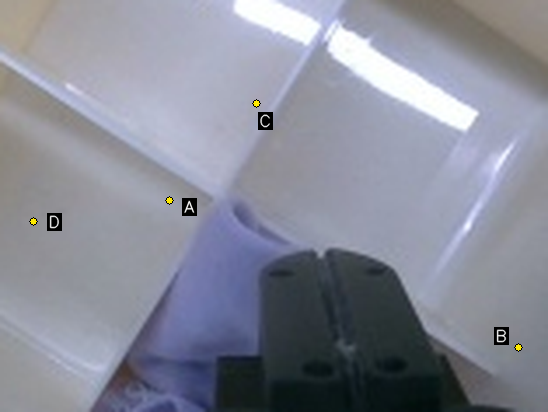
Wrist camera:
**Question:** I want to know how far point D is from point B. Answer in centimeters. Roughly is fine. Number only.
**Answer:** 11

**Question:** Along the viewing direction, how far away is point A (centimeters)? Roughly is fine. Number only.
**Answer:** 18

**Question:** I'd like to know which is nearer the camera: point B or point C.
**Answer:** point B

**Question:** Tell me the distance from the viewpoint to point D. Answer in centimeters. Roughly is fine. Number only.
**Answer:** 18

